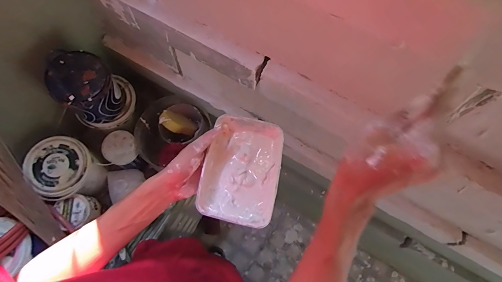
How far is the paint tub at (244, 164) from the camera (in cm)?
45.7
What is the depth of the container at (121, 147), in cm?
91.2
